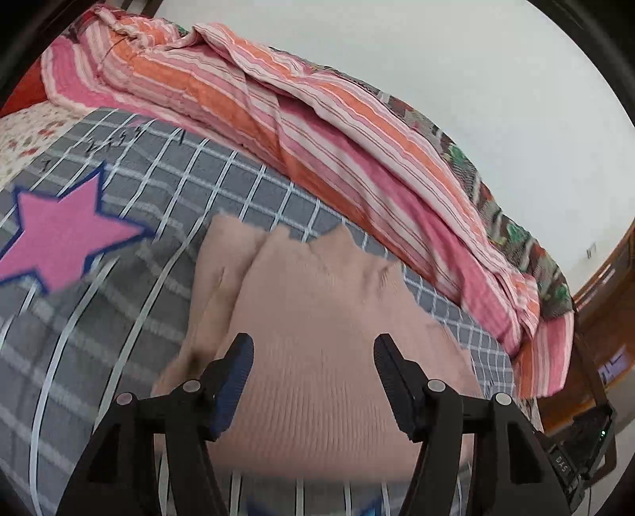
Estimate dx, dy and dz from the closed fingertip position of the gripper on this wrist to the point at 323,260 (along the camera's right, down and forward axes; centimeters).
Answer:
(1.1, -5.3, 16.2)

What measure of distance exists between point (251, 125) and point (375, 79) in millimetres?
370

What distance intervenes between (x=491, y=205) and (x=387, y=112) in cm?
38.4

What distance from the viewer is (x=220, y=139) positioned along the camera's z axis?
321 mm

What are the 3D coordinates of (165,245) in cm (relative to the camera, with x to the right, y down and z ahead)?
(-11.7, -2.4, 16.6)

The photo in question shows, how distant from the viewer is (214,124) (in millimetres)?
310

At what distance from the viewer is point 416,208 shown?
1.195 ft

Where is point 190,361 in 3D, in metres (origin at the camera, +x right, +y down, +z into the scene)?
(-0.072, 0.050, 0.123)

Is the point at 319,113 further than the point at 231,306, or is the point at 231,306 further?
the point at 319,113

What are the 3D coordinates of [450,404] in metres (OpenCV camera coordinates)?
(0.045, 0.042, 0.063)

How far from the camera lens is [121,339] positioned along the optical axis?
0.113m

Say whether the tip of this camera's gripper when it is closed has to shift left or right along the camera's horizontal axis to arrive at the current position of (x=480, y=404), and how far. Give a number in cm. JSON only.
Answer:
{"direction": "right", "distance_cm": 6.1}

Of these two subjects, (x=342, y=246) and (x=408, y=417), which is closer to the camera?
(x=408, y=417)

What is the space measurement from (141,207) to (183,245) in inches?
2.71

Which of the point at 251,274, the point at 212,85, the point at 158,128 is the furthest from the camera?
the point at 212,85

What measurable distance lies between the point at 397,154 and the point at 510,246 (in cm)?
46.5

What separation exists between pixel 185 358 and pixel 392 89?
2.122ft

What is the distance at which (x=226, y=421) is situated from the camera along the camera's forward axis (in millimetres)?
70

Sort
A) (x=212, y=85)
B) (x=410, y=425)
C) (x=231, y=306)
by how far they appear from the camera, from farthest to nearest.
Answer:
(x=212, y=85) → (x=231, y=306) → (x=410, y=425)

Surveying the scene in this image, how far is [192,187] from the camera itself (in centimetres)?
24.6

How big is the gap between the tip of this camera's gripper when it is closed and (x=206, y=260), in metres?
0.108

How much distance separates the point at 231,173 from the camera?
0.871 feet

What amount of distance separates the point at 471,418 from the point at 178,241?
21.8 cm

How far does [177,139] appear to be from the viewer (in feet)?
0.754

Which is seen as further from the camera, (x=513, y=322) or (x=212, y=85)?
(x=513, y=322)

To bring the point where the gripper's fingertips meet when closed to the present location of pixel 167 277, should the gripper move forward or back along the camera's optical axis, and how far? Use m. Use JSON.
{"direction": "forward", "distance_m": 0.032}

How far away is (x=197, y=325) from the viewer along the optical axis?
0.138 meters
